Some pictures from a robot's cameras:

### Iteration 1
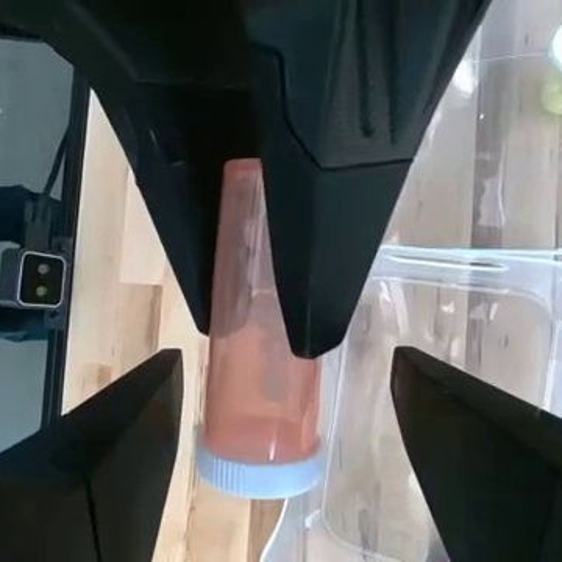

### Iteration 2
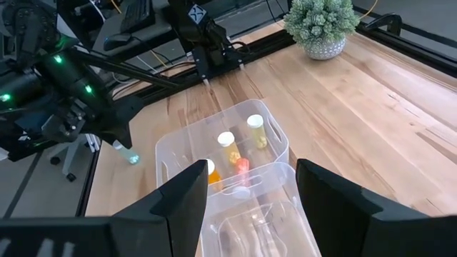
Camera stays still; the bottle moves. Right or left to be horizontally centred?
right

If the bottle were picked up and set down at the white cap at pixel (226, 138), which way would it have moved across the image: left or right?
right

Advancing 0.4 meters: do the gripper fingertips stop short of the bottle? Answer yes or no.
no

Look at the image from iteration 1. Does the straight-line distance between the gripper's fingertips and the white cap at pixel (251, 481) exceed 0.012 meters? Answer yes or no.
yes

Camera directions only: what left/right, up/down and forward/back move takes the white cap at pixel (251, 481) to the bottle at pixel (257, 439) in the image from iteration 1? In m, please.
right by 0.001 meters, up by 0.008 meters and back by 0.000 meters

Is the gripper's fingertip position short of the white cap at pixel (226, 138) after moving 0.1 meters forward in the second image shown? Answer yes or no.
yes

